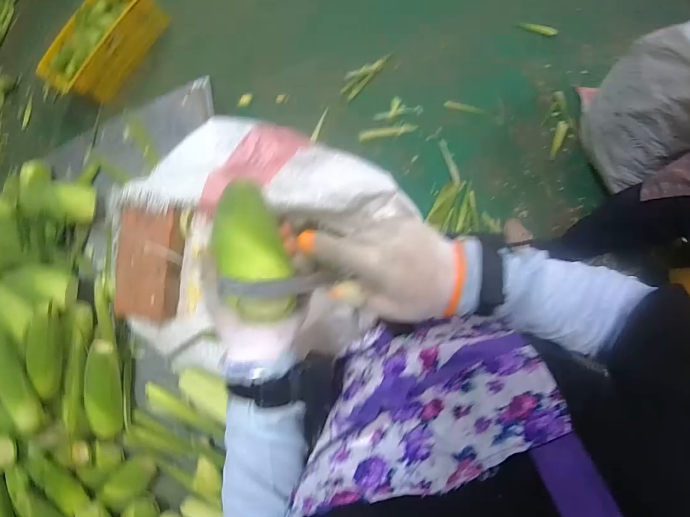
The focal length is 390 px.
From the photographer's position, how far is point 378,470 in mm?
231

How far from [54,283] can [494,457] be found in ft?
2.34

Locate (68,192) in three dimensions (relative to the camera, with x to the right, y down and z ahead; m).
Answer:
(-0.518, -0.134, 0.599)

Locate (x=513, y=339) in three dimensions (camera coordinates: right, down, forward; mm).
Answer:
(136, 62, 288)

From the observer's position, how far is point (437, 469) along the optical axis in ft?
0.71

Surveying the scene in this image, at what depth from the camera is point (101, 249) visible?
0.66 m

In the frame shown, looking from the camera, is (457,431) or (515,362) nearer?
(457,431)

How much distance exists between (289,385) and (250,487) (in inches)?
4.63

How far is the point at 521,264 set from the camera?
13.60 inches

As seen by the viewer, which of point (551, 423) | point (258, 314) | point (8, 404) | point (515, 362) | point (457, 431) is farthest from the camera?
point (8, 404)

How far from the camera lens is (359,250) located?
1.080 feet

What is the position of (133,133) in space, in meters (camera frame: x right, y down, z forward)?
(-0.418, -0.260, 0.674)

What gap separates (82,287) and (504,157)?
61.64 inches

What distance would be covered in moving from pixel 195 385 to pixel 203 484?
0.613 ft

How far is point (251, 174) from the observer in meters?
0.66

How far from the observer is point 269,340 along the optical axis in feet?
1.25

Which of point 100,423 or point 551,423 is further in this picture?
point 100,423

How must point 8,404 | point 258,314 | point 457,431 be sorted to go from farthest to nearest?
point 8,404 > point 258,314 > point 457,431

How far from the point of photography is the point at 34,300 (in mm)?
523

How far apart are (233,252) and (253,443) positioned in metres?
0.19

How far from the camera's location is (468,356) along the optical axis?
0.29 meters

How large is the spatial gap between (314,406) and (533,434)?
10.35 inches
